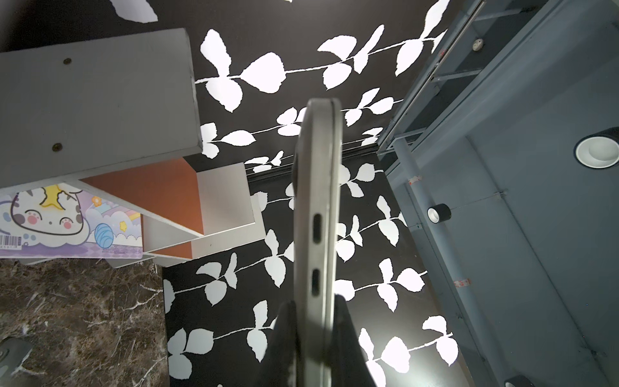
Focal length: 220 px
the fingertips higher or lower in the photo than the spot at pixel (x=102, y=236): lower
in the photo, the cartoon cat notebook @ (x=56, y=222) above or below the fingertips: above
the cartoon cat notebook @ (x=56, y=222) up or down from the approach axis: down
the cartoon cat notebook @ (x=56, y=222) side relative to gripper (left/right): left
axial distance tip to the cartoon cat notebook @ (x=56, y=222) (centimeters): 18
